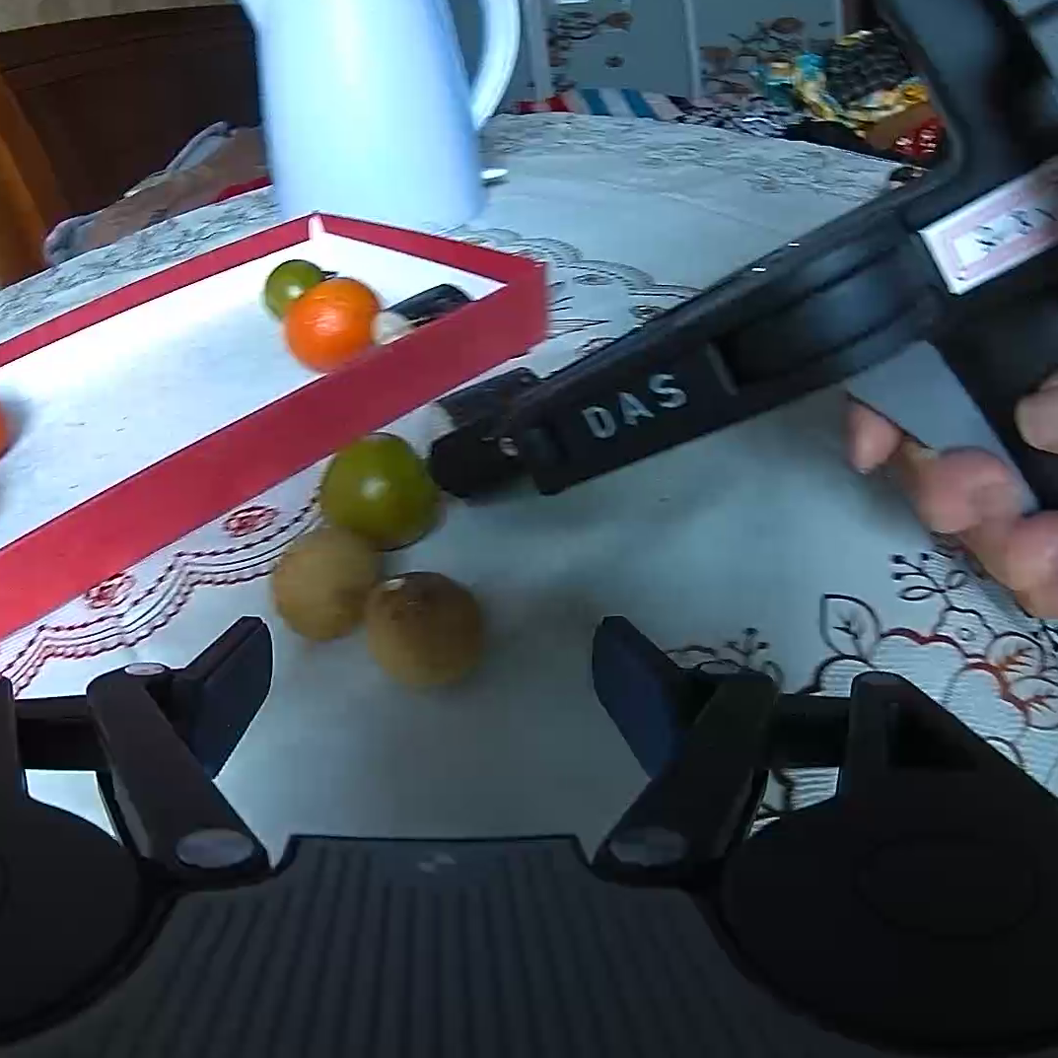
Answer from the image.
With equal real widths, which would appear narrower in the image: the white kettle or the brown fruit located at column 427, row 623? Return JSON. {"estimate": "the white kettle"}
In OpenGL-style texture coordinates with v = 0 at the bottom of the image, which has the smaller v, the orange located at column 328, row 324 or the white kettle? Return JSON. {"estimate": "the orange"}
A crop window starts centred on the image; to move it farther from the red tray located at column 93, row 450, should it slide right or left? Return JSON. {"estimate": "right"}
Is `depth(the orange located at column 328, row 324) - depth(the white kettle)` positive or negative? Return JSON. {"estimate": "negative"}
